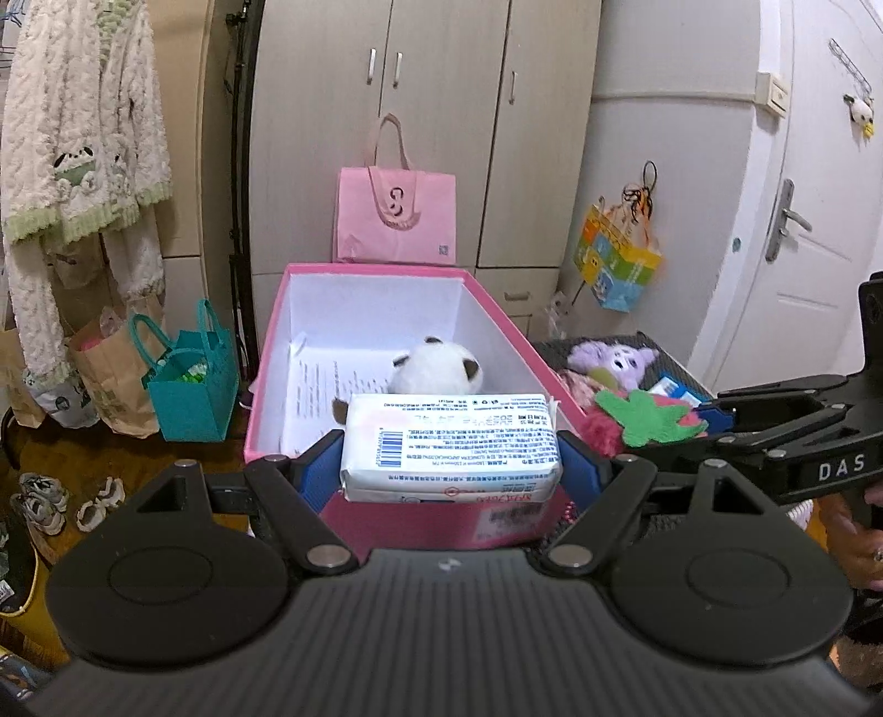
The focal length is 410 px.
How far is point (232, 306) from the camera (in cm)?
129.5
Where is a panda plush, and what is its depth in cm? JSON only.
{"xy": [435, 372], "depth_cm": 36.2}
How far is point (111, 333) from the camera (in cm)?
81.6
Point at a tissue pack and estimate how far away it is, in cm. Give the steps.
Pixel: (449, 440)
Endpoints: (343, 448), (558, 448)
Size in the image = 558 - 343 = 215 px
Physical size: about 7.6 cm
Depth = focal length * physical size / size in the image = 410 * 7.6 / 215 = 14.5 cm
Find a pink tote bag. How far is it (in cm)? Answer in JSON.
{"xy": [398, 215], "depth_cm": 102.2}
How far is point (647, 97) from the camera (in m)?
0.95
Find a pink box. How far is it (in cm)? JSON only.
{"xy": [385, 275], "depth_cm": 44.5}
